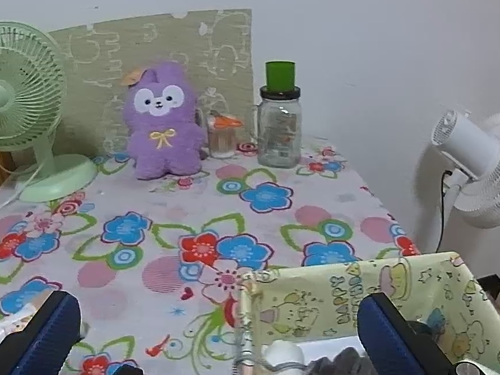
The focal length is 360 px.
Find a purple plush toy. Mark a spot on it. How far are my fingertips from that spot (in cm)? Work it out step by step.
Where the fingertips would meet: at (220, 294), depth: about 12.9 cm
Purple plush toy: at (167, 141), depth: about 61.9 cm
Forward = object depth - fingertip depth = 61.9 - 12.9 = 49.0 cm
Right of the fingertips: about -8.9 cm
Down from the fingertips: about -13.4 cm
Distance = sqrt(forward^2 + right^2 + down^2) = sqrt(49.0^2 + (-8.9)^2 + (-13.4)^2) = 51.6 cm
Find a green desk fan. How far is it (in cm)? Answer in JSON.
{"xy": [4, 75], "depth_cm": 44.5}
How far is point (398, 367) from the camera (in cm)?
8.0
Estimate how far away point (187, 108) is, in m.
0.640
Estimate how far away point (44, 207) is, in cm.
57.9
